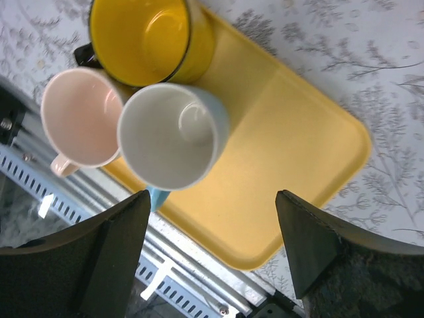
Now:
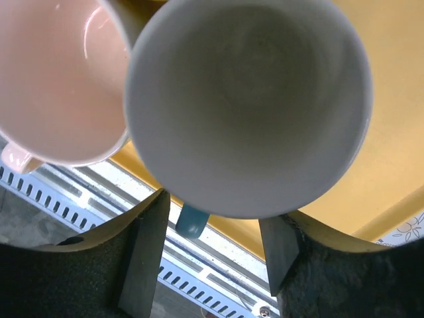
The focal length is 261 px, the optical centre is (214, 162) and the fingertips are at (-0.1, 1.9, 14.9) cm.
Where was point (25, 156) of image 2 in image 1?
[64, 163]
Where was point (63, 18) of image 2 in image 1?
[95, 92]
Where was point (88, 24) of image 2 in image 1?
[107, 97]
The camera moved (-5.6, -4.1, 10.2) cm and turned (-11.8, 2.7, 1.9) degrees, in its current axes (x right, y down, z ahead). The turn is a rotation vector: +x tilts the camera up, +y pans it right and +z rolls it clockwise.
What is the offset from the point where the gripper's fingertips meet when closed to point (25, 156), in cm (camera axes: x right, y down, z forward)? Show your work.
In image 1: (64, 163)
Lens distortion: small
Corrected for the turn = (64, 163) rotated by (11.8, -2.7, -1.9) degrees = (43, 113)
Shift in y = 113 - 156 = -43 px
Pixels from centre = 113 - 162 = -49 px
Depth = (focal length * move down - pixels from centre * move ahead) / shift = (261 * (-4.1) - (-49) * 10.2) / (-43) = (-1070.1 - (-499.8)) / (-43) = -570.3 / (-43) = 13.3 cm
Right of the camera: about -9.8 cm
Down from the camera: about -0.3 cm
Offset = (right, down, depth) - fingertips = (-9.8, -0.3, 13.3) - (-0.1, 1.9, 14.9) = (-9.7, -2.2, -1.6) cm
Between the fingers? no
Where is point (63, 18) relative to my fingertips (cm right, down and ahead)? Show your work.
In image 1: (95, 92)
Lens distortion: small, but the shift is too small to rely on once the turn is undone
Estimated depth: about 14.1 cm
Right of the camera: about -8.3 cm
Down from the camera: about -7.9 cm
Offset = (right, down, depth) - fingertips = (-8.3, -7.9, 14.1) - (-0.1, 1.9, 14.9) = (-8.2, -9.8, -0.8) cm
Between the fingers? no
